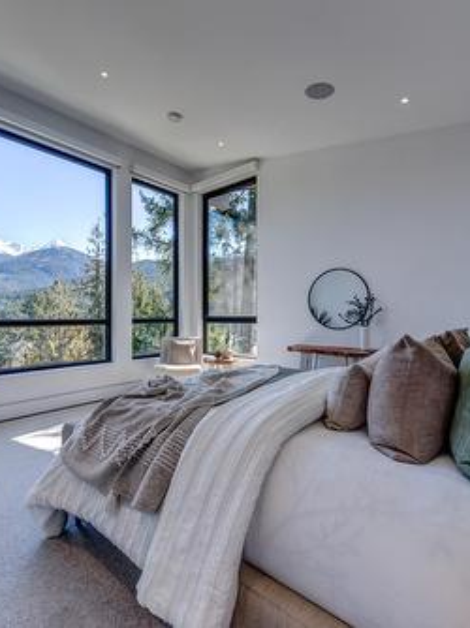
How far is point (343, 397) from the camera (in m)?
1.467
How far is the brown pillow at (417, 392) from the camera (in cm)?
123.6
